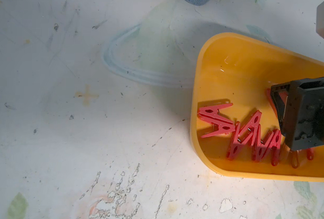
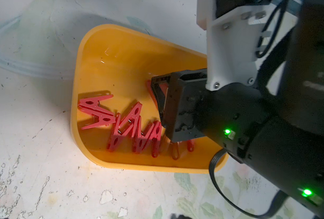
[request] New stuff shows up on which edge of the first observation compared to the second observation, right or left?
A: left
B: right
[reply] A
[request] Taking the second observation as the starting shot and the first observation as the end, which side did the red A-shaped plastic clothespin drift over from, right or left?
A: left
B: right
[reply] A
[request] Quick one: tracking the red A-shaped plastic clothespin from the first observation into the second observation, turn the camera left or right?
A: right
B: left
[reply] B
